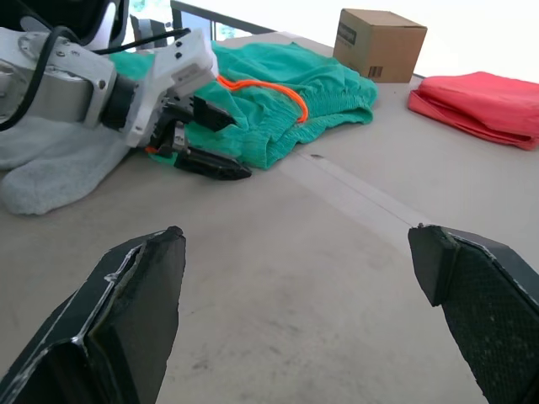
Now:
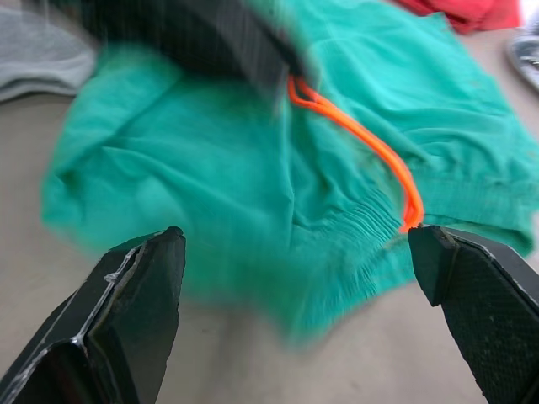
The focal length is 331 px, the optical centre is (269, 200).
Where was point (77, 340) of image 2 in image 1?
on the gripper
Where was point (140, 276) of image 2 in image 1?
on the gripper
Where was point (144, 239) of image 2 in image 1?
on the gripper
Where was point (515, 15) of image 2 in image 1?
out of view
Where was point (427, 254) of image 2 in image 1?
on the gripper
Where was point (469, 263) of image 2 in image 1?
on the gripper
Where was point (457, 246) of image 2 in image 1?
on the gripper
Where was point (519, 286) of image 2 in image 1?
on the gripper
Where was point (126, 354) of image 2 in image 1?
on the gripper
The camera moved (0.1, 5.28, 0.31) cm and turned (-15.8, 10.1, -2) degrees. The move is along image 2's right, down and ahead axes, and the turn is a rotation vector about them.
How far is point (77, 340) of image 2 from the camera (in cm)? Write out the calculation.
Match in image 1: it moves with the camera, so can't triangulate
Depth by eye ≈ 5.4 cm
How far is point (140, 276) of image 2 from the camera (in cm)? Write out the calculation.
Match in image 1: it moves with the camera, so can't triangulate
Depth by eye ≈ 6.7 cm
